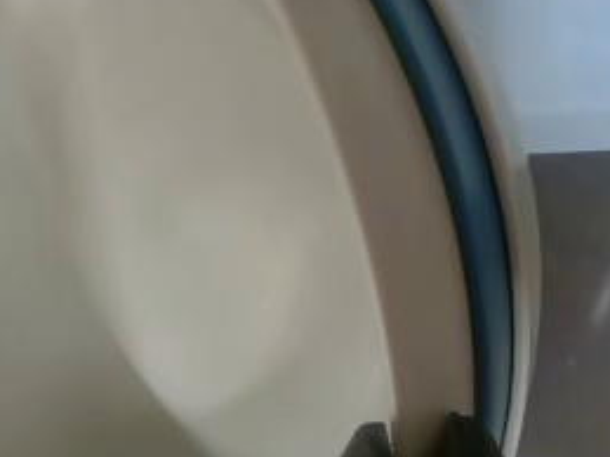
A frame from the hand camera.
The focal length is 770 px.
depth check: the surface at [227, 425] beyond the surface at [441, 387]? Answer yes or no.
yes
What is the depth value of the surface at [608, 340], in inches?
6
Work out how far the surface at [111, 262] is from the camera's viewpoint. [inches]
9
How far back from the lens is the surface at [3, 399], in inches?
9
